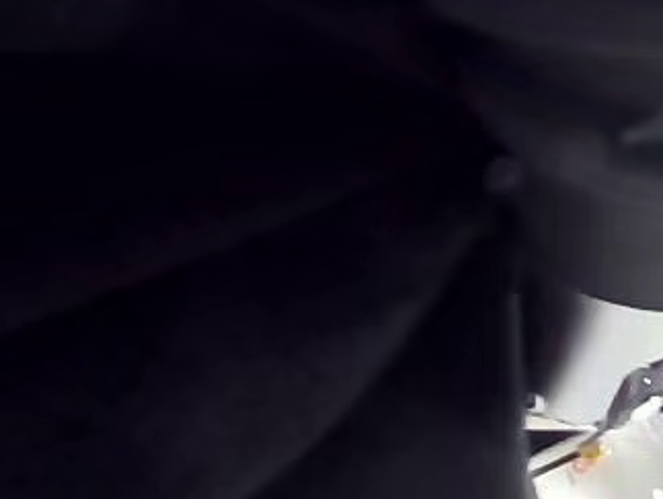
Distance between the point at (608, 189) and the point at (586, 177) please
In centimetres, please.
approx 0.3 centimeters
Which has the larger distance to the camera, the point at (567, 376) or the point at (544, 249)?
Probably the point at (567, 376).
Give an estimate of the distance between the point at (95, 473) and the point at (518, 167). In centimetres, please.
It comes to 6.2 centimeters.
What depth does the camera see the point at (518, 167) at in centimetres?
It's about 8.1 centimeters away.
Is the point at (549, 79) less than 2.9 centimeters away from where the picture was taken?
No.
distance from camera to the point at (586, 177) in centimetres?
About 7.1 centimeters.
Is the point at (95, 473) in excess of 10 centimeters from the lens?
No.
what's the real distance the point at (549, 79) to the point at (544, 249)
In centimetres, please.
Around 3.1 centimeters, point to point.
